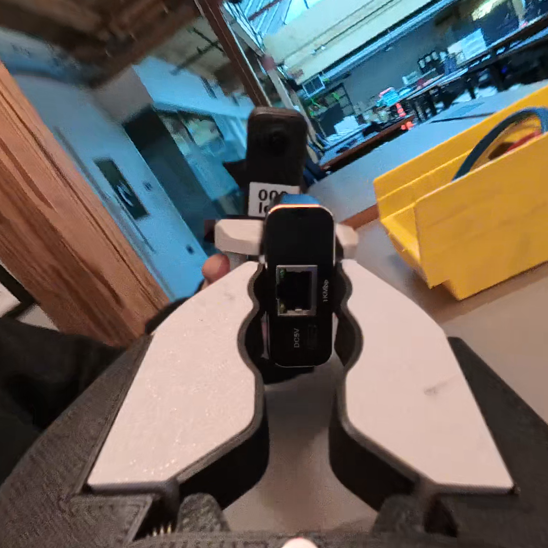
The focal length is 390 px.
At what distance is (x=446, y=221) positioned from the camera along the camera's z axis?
0.303 metres

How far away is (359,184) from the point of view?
1.105 m

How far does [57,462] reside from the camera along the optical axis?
67 mm

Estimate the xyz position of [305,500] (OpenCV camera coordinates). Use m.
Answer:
(0.021, 0.139, 0.231)

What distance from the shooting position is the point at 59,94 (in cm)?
465.3

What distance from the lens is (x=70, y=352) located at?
0.448 metres

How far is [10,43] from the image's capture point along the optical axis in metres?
4.010

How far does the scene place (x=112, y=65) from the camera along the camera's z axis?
205.74 inches

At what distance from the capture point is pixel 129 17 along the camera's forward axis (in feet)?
16.102

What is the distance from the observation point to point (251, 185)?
1.015 feet

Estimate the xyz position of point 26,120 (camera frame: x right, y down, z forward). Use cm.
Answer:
(-49.9, -30.9, 85.9)
